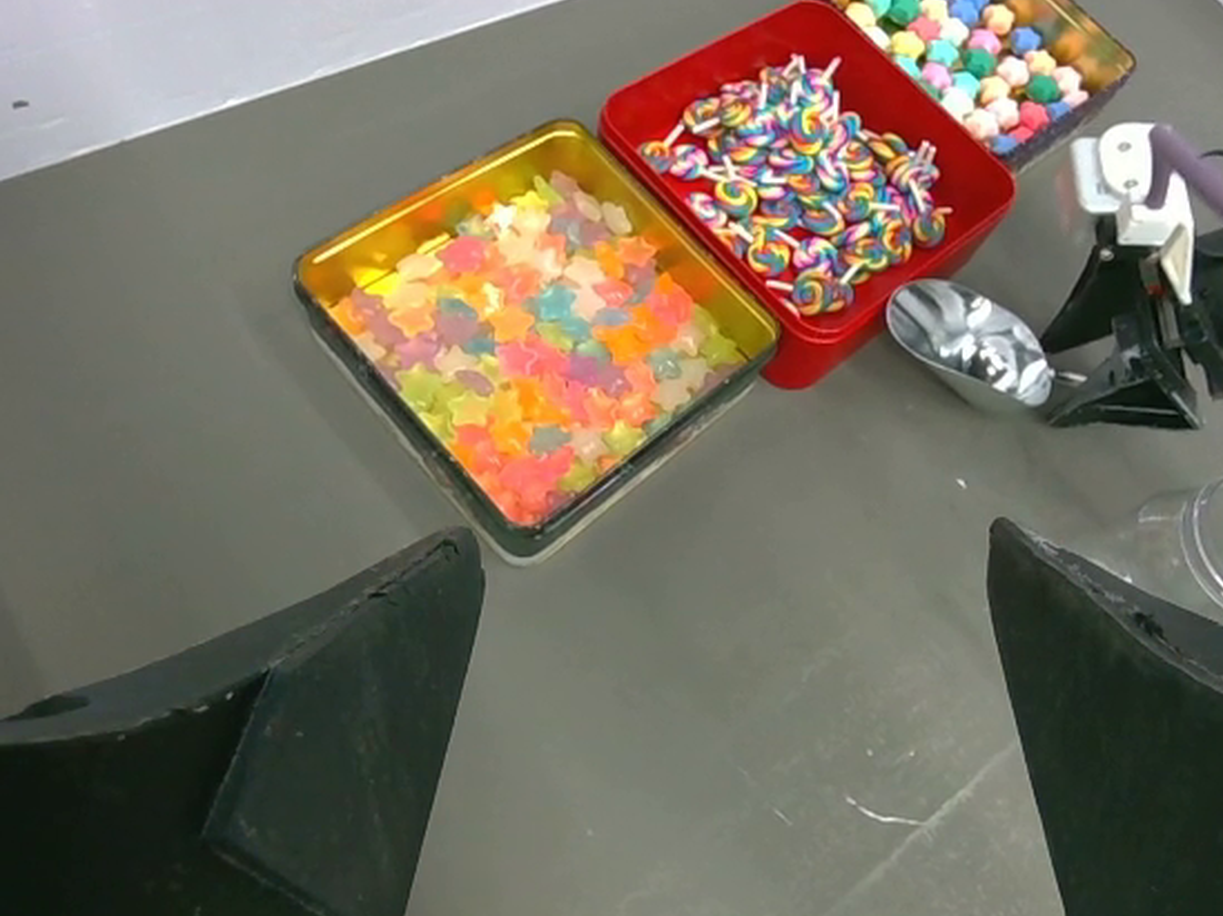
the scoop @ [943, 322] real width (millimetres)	51
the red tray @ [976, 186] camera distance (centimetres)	52.6
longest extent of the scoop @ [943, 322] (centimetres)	10.1
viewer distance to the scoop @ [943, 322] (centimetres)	44.8
